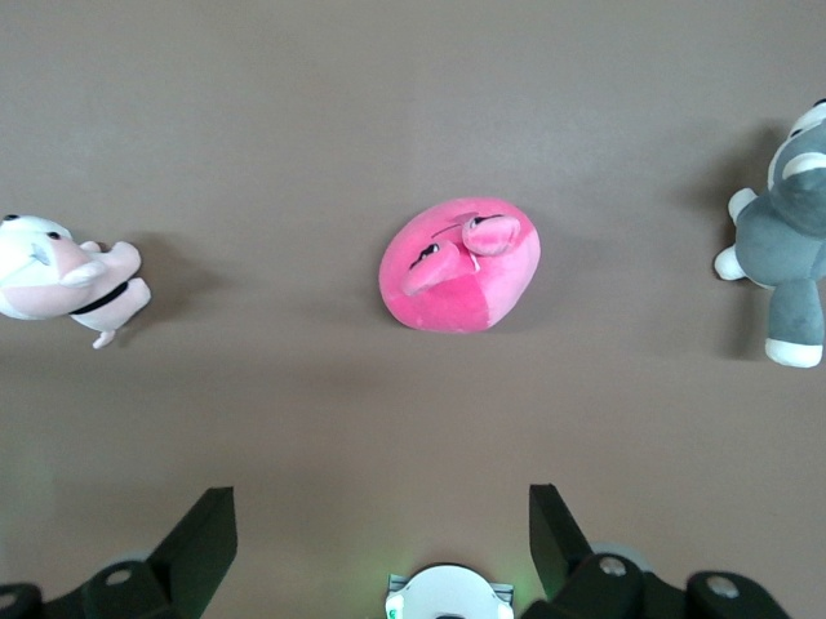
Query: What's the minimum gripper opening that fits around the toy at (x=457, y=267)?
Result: Approximately 17.7 centimeters.
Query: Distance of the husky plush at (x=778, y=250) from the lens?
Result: Approximately 54.0 centimeters.
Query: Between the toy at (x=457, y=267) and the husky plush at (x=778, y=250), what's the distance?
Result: Approximately 36.1 centimeters.
